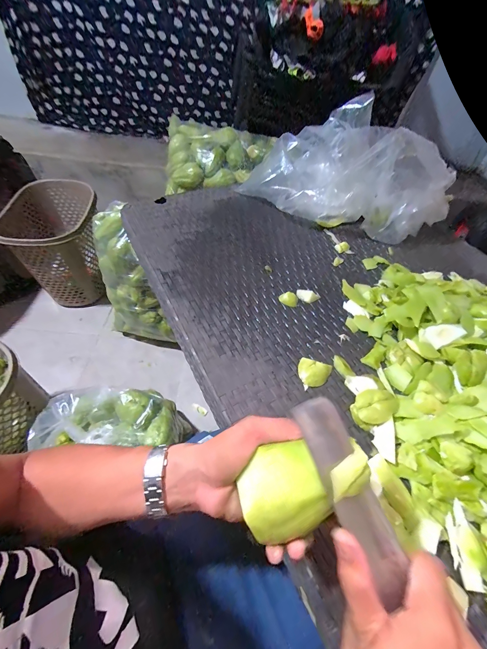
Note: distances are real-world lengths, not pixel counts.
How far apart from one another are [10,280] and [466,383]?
1.486m

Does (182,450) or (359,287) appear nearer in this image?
(182,450)

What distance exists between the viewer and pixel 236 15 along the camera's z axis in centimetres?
101.1

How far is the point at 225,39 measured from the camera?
3.688ft

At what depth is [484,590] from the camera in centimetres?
27.1

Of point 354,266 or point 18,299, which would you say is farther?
point 18,299

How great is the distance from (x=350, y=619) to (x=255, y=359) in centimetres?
28.0

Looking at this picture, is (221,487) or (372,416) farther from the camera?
(372,416)

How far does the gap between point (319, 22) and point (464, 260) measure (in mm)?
876

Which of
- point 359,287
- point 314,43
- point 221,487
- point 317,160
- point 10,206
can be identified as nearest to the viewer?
point 221,487

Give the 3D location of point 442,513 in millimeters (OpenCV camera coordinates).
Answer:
(230, 219, 306)

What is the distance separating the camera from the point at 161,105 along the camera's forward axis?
123.7cm

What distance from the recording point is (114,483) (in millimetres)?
269

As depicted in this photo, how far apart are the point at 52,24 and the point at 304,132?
3.530 ft

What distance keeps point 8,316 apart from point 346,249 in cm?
140.8

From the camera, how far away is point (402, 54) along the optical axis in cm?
112.1

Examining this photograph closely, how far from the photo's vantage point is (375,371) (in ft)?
1.382

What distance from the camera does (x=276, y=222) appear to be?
618mm

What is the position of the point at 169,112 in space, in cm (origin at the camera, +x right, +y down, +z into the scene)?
(-35.8, -102.0, 127.2)

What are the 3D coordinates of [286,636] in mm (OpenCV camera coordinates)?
(59, 429, 363)

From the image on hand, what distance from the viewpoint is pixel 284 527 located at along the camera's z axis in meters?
0.199

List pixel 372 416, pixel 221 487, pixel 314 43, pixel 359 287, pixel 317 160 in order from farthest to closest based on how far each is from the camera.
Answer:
pixel 314 43, pixel 317 160, pixel 359 287, pixel 372 416, pixel 221 487

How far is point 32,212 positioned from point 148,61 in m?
0.800
